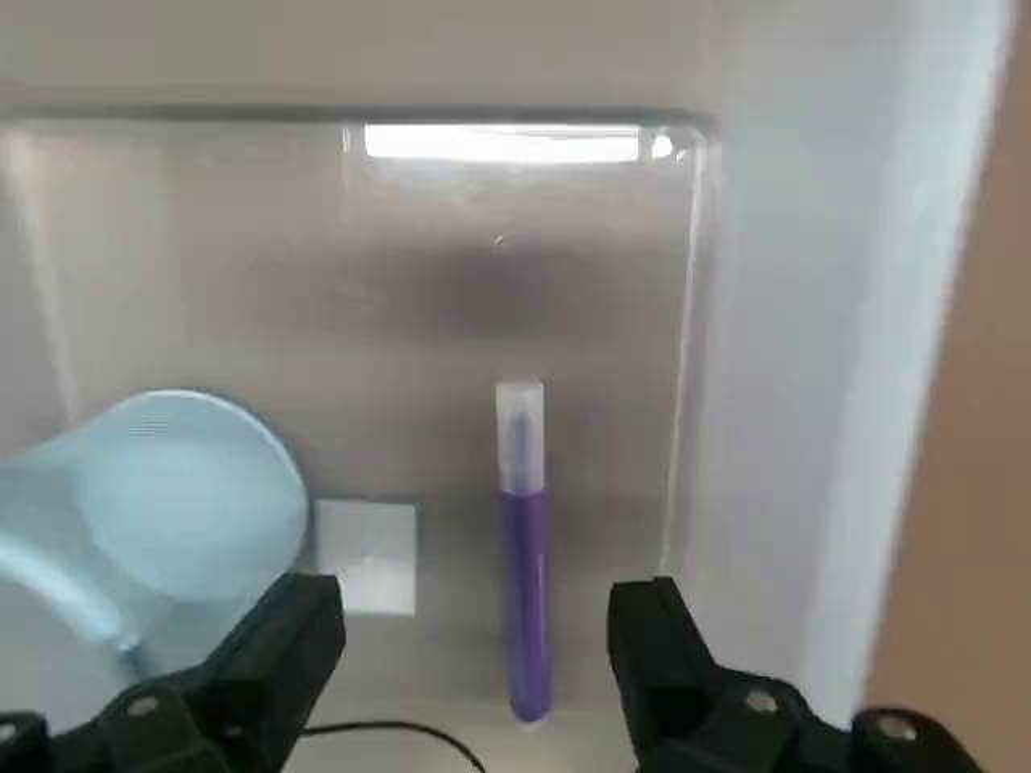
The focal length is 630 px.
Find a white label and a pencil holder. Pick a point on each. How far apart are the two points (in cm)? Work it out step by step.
White label: pixel (364, 558), depth: about 22.9 cm
Pencil holder: pixel (161, 517), depth: about 22.7 cm
Difference across the image: about 7.6 cm
Depth difference = 22.9 - 22.7 = 0.2 cm
Straight-line distance = sqrt(difference across the image^2 + depth difference^2) = sqrt(7.6^2 + 0.2^2) = 7.6 cm
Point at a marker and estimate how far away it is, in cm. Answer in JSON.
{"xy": [524, 546], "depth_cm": 22.5}
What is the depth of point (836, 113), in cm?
18.7
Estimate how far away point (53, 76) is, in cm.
18.7
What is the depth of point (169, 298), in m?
0.205
